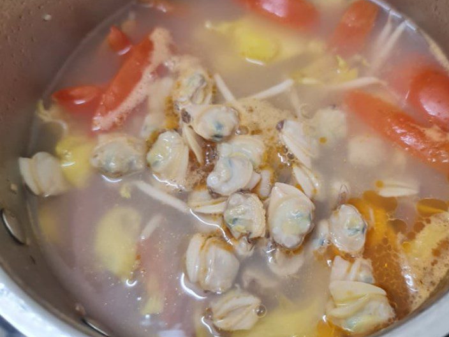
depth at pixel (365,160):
0.301 m
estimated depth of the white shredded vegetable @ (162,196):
0.295 m
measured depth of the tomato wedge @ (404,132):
0.304 m
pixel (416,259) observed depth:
0.281 m
